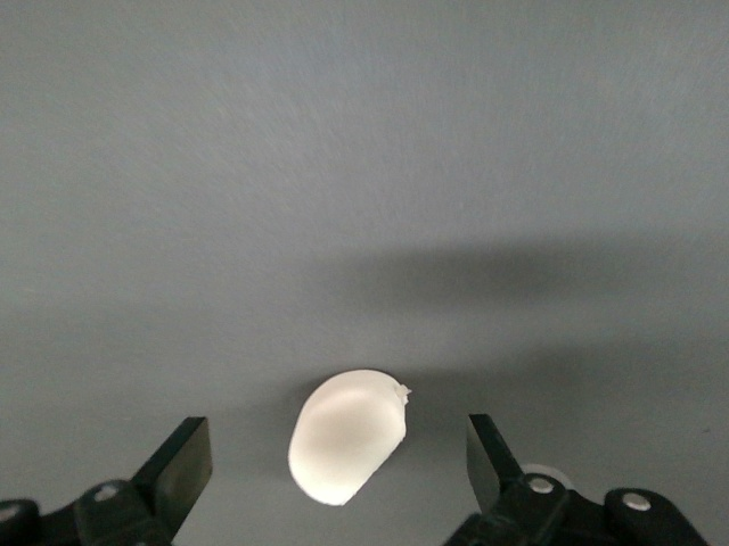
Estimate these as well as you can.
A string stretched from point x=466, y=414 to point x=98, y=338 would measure twenty centimetres.
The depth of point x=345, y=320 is twenty-three centimetres.
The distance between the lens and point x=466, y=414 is twenty-three centimetres.
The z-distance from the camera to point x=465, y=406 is twenty-three centimetres.
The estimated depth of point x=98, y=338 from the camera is twenty-four centimetres.
